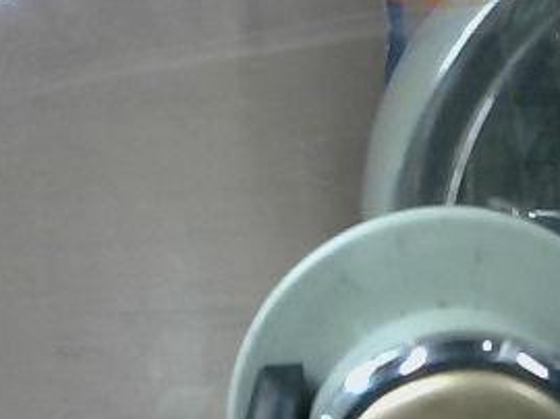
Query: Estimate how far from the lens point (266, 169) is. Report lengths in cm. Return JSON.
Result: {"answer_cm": 42}
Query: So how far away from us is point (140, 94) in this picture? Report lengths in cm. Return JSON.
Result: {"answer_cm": 41}
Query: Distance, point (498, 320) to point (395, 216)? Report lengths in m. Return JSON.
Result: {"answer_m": 0.02}
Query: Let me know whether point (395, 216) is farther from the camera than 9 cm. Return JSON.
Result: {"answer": true}
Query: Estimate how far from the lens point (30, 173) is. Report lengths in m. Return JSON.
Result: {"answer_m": 0.42}
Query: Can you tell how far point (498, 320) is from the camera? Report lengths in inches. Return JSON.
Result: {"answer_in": 6}
